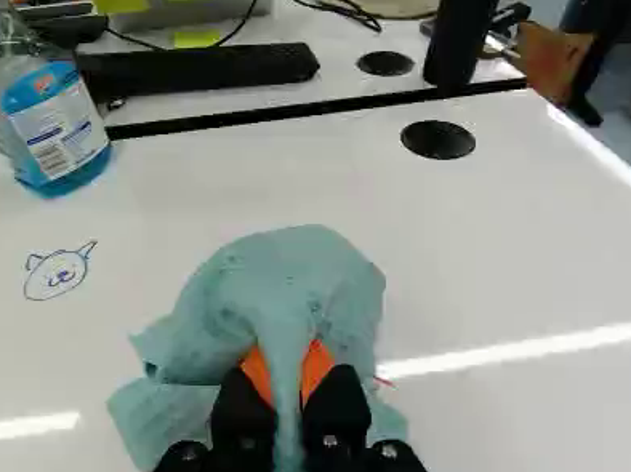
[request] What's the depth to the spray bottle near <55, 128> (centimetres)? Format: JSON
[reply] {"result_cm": 38.9}
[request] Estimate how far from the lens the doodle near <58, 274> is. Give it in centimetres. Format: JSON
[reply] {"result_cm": 33.7}
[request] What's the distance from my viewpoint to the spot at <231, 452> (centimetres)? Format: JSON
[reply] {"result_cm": 11.3}
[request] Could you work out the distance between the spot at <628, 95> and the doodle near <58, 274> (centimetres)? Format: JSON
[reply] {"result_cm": 288.7}
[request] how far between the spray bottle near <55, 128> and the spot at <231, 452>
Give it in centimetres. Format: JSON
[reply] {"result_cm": 40.7}
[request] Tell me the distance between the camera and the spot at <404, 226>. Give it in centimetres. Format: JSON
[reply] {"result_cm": 39.6}
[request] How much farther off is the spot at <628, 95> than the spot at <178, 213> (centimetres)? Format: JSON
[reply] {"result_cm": 191.9}
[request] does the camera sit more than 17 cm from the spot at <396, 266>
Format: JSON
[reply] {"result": true}
